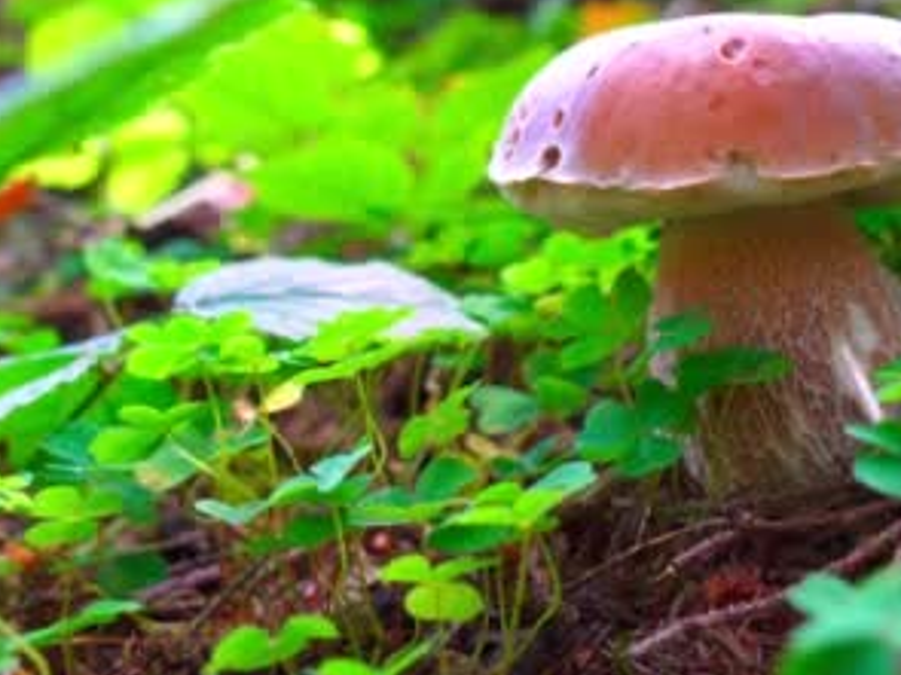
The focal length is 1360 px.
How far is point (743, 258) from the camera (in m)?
0.27
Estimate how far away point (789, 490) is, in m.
0.25
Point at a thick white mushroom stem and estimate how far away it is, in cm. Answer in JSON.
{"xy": [792, 319], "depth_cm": 26.5}
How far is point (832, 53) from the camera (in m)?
0.24
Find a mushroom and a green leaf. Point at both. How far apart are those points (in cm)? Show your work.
Mushroom: at (765, 200), depth ≈ 24.2 cm
Green leaf: at (322, 297), depth ≈ 28.0 cm
Difference across the image ≈ 8.9 cm
Depth difference = 28.0 - 24.2 = 3.8 cm
Straight-line distance = sqrt(difference across the image^2 + depth difference^2) = sqrt(8.9^2 + 3.8^2) = 9.7 cm
